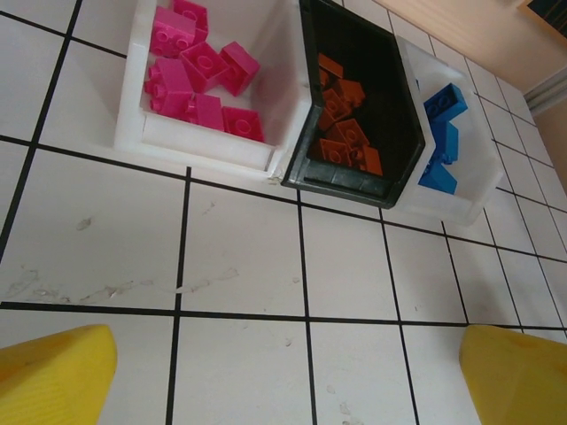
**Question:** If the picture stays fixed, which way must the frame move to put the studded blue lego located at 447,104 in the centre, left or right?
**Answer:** right

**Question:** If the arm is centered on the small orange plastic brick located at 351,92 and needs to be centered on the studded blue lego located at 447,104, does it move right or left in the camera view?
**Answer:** right

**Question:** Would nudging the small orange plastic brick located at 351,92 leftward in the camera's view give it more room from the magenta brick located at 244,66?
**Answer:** no

